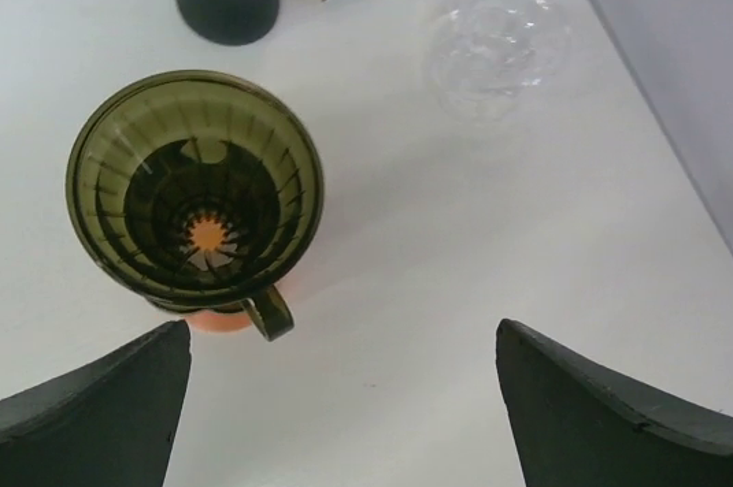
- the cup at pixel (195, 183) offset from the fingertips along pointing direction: 13.0 cm.
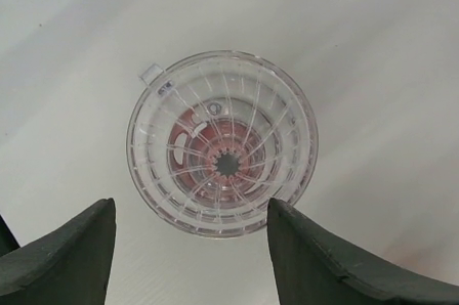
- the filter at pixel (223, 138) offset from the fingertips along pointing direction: 10.8 cm.
